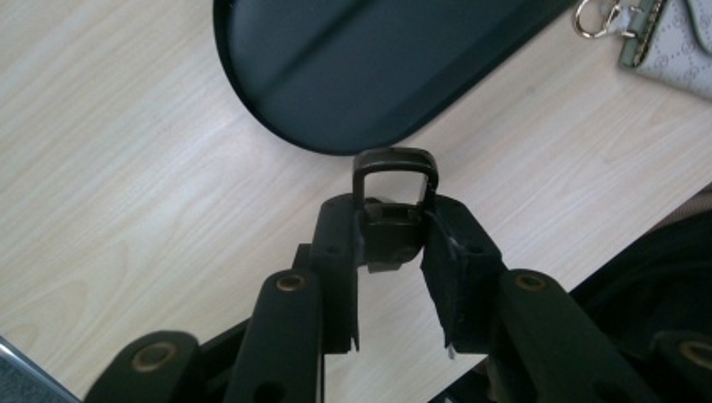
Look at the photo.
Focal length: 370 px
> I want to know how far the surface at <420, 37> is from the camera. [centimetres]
24.4 centimetres
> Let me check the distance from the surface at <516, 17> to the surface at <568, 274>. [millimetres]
198 millimetres
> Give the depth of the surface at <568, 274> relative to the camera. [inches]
11.4 inches
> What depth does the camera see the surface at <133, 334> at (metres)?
0.268 metres
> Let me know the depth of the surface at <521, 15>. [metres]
0.245 metres
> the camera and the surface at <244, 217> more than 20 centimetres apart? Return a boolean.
True
